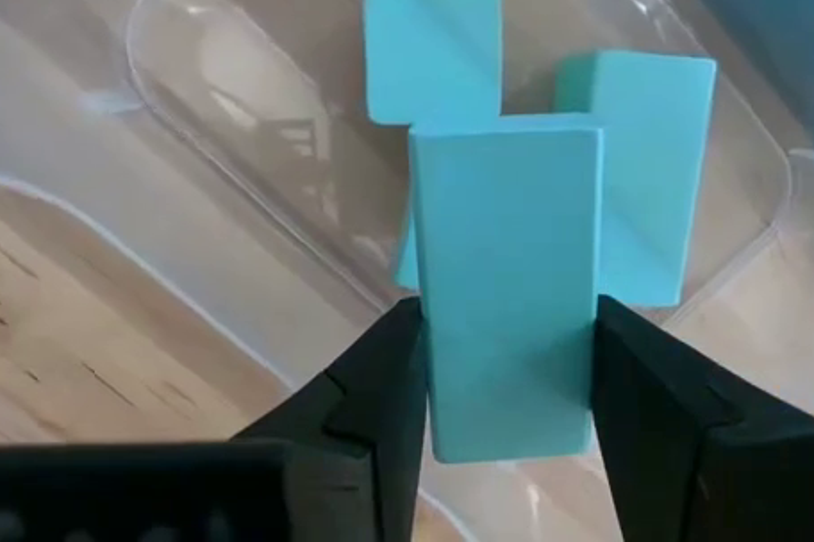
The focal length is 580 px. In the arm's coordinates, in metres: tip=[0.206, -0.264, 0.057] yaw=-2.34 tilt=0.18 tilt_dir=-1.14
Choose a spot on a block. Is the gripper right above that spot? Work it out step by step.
Block: at (506, 170)
Where the gripper would land: (504, 320)
Error right in the picture ≈ -0.003 m
Error up in the picture ≈ 0.030 m
Picture right, in the arm's axes = (cos(yaw), sin(yaw)) = (cos(-2.34), sin(-2.34)) = (-0.696, -0.718)
Picture up, in the arm's axes = (-sin(yaw), cos(yaw)) = (0.718, -0.696)
Move = error right × picture right + error up × picture up = -0.003 × (-0.696, -0.718) + 0.030 × (0.718, -0.696) = (0.024, -0.019) m
New position = tip + move = (0.206, -0.264) + (0.024, -0.019) = (0.230, -0.283) m
Length of the move = √(0.024² + (-0.019)²) = 0.031 m
Lined up (within 0.02 m)? 0.031 ≥ 0.02, so no
